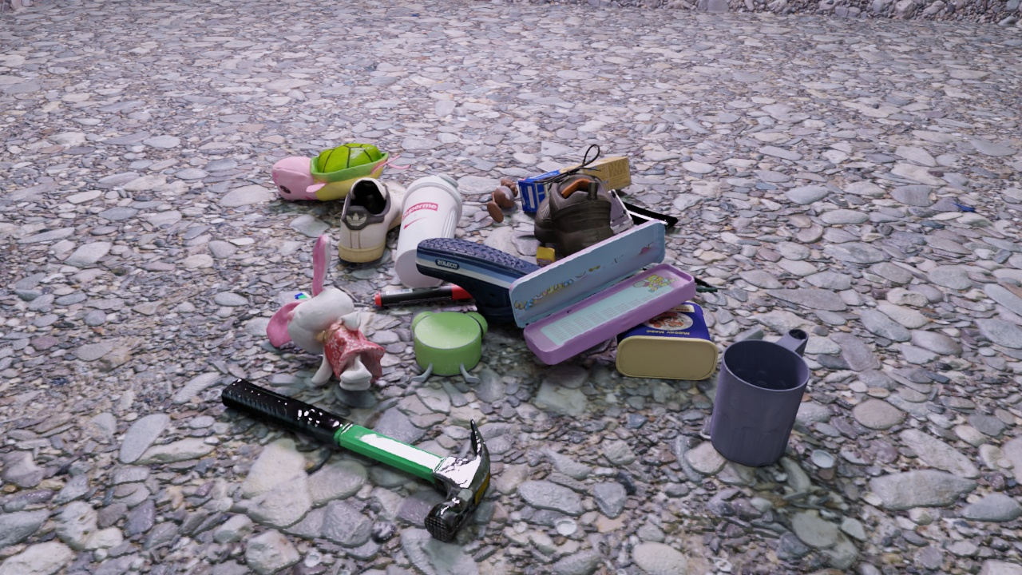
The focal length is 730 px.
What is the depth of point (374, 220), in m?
1.101
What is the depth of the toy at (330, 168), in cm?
124.4
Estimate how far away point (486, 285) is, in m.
0.891
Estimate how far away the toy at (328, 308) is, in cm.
85.7
